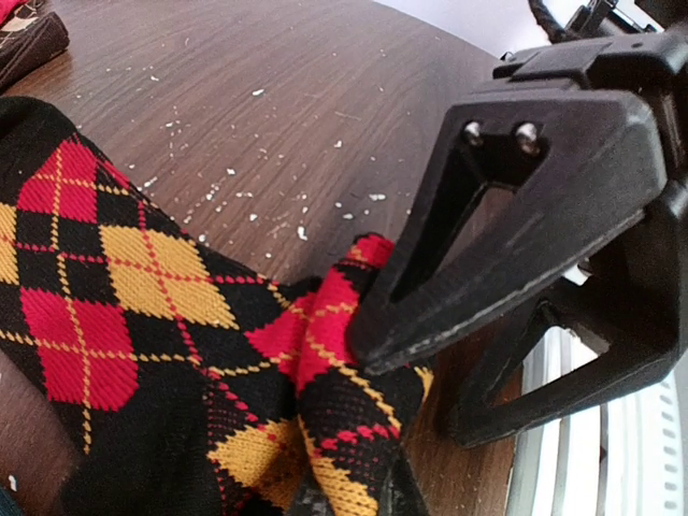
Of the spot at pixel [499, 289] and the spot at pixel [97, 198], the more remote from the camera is the spot at pixel [97, 198].
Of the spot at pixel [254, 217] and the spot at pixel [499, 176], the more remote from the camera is the spot at pixel [254, 217].
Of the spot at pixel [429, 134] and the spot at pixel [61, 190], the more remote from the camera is the spot at pixel [429, 134].
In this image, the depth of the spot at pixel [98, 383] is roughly 8 centimeters.
